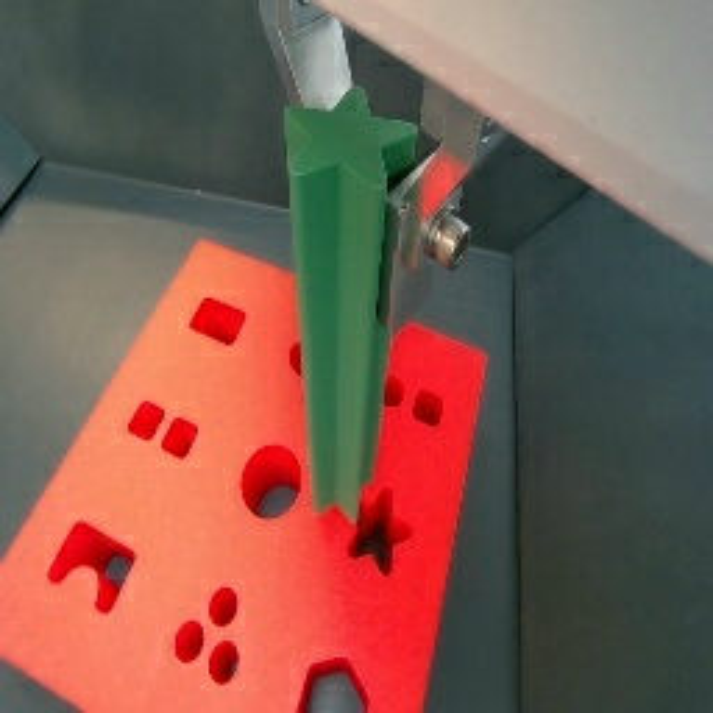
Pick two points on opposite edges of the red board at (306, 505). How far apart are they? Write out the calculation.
True span ≈ 23.2 cm
Endpoints: (65, 461), (451, 532)
Span in pixels = √((451 − 65)² + (532 − 461)²) = 392 px
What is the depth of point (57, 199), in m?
0.431
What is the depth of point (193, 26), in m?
0.361
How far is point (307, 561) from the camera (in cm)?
23.9
